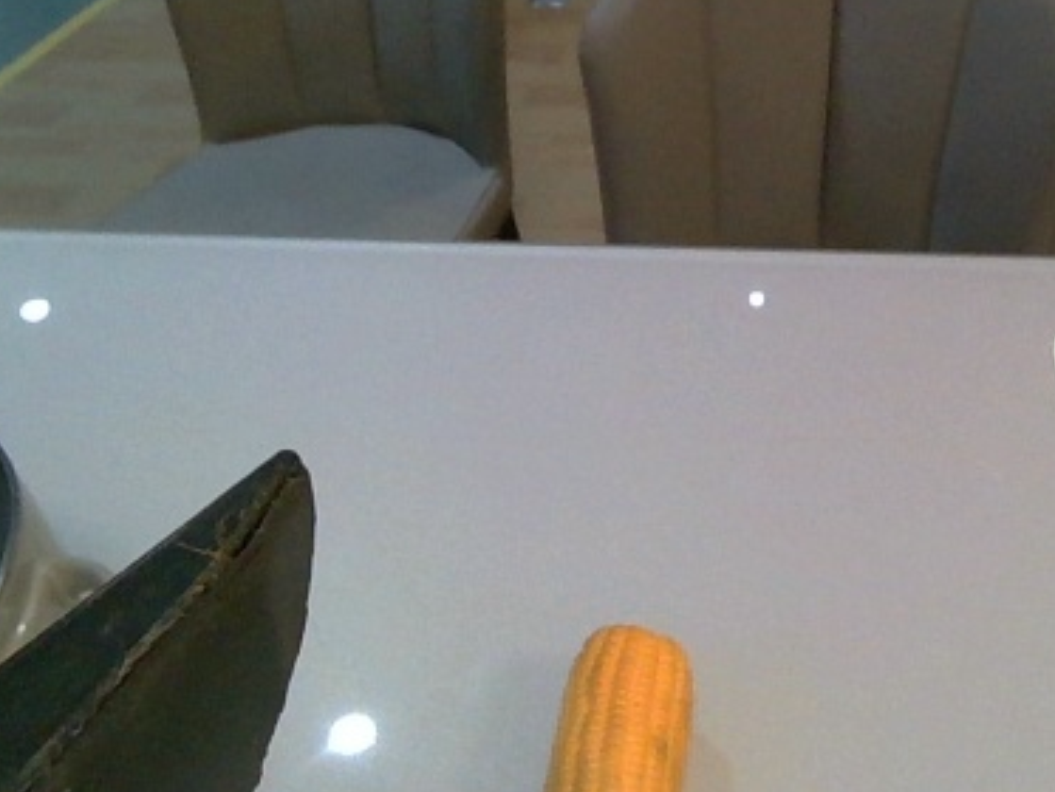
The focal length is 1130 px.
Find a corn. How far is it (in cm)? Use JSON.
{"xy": [615, 765], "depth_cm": 39.6}
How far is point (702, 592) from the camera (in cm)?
53.9
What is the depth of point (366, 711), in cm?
48.0
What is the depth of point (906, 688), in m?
0.49
